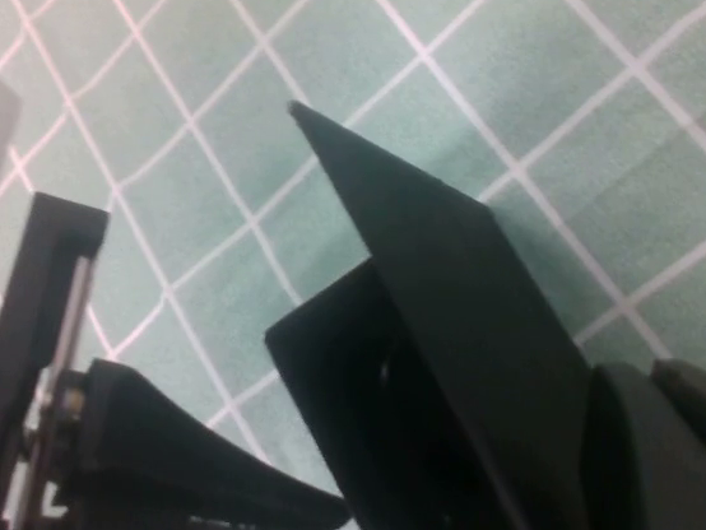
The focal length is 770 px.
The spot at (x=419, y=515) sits 21.4 cm from the camera.
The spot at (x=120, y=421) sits 18.3 cm from the camera.
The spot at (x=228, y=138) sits 32.9 cm from the camera.
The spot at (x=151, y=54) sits 36.3 cm from the camera.
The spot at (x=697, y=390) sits 10.2 cm from the camera.
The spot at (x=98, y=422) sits 18.0 cm from the camera.
